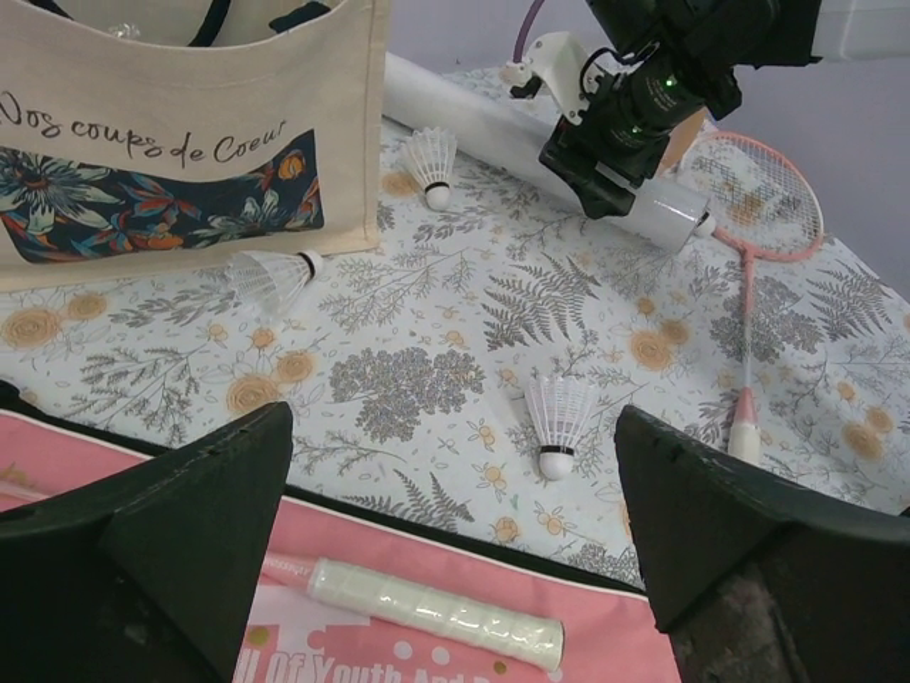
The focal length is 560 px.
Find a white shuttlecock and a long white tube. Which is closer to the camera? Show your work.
White shuttlecock: pixel (560, 401), depth ≈ 43.2 cm
Long white tube: pixel (501, 135), depth ≈ 59.6 cm
Compare the depths: 43.2 < 59.6
Closer: white shuttlecock
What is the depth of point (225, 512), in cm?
10.8
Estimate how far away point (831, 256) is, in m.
0.683
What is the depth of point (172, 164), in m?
0.348
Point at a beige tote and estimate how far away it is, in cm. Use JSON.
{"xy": [157, 155], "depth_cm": 34.3}
